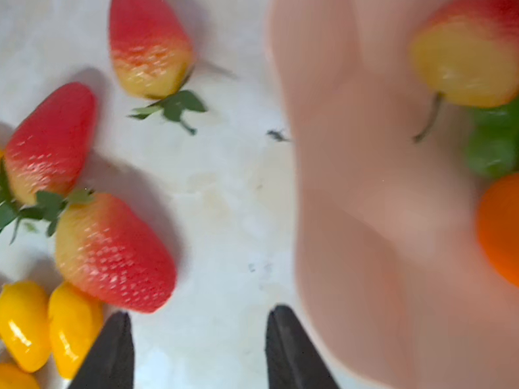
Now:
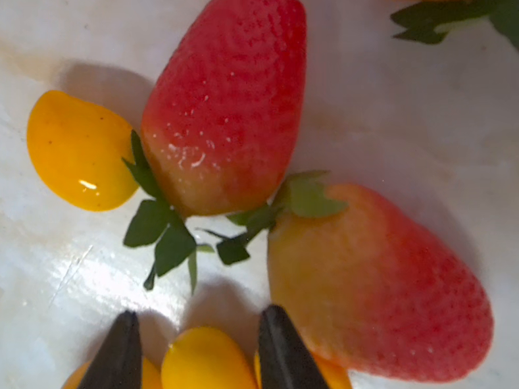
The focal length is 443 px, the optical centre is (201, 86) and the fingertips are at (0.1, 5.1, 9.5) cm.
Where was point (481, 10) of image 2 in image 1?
[162, 105]
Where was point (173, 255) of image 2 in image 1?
[2, 223]
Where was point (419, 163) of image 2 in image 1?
[157, 190]
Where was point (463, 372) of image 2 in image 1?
[155, 306]
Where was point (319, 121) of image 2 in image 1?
[106, 162]
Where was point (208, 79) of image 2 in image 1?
[37, 132]
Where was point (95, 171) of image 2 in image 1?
out of view
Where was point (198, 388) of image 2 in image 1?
[15, 317]
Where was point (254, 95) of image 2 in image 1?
[57, 141]
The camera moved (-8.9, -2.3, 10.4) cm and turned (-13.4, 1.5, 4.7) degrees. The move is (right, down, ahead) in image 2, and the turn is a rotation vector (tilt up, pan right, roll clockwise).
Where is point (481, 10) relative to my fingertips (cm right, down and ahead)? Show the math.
Same point in image 1: (162, 105)
Lens distortion: small
Without the rotation = (162, 105) rotated by (13.4, -1.5, -4.7) degrees = (147, 4)
Disparity in x = 147 - 481 = -334 px
Pixels from centre = 147 - 201 = -54 px
Depth = (focal length * move right - pixels from centre * move ahead) / disparity = (443 * (-8.9) - (-54) * 10.4) / (-334) = (-3942.7 - (-561.6)) / (-334) = -3381.1 / (-334) = 10.1 cm
Right of the camera = (x - centre x) * depth / focal length = (481 - 201) * 10.1 / 443 = 6.4 cm
Down from the camera = (y - centre y) * depth / focal length = (10 - 86) * 10.1 / 443 = -1.7 cm
From the fingertips = (right, down, depth) - fingertips = (6.4, -1.7, 10.1) - (0.1, 5.1, 9.5) = (6.3, -6.8, 0.6) cm
Would the fingertips close on that exact spot? no
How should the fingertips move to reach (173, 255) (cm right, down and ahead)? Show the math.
Same point in image 1: (2, 223)
Lens distortion: small
Without the rotation = (2, 223) rotated by (13.4, -1.5, -4.7) degrees = (5, 132)
Disparity in x = 5 - 173 = -168 px
Pixels from centre = 5 - 201 = -196 px
Depth = (focal length * move right - pixels from centre * move ahead) / disparity = (443 * (-8.9) - (-196) * 10.4) / (-168) = (-3942.7 - (-2038.4)) / (-168) = -1904.3 / (-168) = 11.3 cm
Right of the camera ~ -0.7 cm
Down from the camera ~ 4.0 cm
From the fingertips = (right, down, depth) - fingertips = (-0.7, 4.0, 11.3) - (0.1, 5.1, 9.5) = (-0.8, -1.1, 1.8) cm
Would the fingertips close on that exact spot? no
